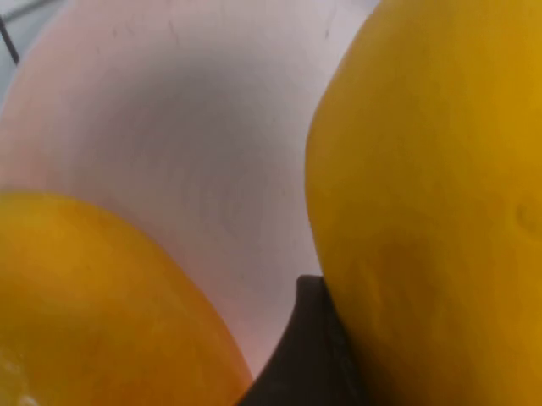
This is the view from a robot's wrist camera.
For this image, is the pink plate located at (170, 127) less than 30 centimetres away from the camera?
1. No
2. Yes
2
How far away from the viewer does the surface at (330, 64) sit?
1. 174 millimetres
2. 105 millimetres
1
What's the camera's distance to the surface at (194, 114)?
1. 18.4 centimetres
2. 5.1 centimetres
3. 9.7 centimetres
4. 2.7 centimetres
1
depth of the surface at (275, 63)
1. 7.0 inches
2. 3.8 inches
1
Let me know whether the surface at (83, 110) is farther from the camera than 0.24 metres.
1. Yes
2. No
2
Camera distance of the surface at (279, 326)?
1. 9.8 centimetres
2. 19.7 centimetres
2
